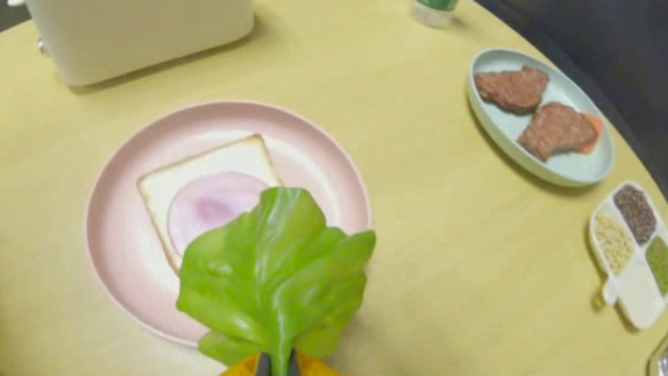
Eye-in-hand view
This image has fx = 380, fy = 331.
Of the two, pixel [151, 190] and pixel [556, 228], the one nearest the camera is pixel [151, 190].
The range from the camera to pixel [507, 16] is 0.614 metres.
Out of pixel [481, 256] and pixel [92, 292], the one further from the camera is pixel [481, 256].
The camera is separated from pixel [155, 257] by 0.248 metres.
